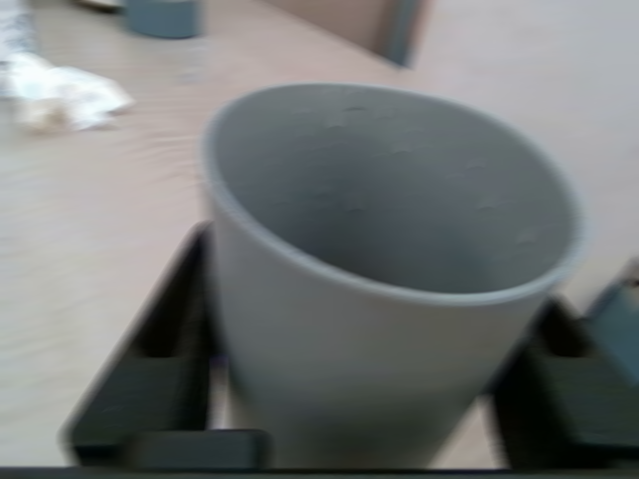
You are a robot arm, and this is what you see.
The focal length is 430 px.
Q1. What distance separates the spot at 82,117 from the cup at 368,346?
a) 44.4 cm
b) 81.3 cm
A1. a)

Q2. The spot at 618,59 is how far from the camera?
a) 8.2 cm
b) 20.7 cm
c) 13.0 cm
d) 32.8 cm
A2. b)

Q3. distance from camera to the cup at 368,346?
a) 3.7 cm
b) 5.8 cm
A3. b)

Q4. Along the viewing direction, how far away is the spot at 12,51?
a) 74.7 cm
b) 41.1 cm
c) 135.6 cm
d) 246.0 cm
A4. b)

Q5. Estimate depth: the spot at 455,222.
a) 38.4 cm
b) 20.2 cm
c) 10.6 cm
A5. c)

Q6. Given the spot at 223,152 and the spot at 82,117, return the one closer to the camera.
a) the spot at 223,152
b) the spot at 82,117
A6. a)

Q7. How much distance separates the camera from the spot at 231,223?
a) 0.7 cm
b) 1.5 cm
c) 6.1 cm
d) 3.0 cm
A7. c)

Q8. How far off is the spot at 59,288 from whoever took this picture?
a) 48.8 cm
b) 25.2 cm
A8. b)

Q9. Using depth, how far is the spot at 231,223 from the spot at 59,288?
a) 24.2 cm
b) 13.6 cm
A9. a)

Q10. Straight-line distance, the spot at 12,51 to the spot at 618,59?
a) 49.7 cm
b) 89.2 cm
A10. a)

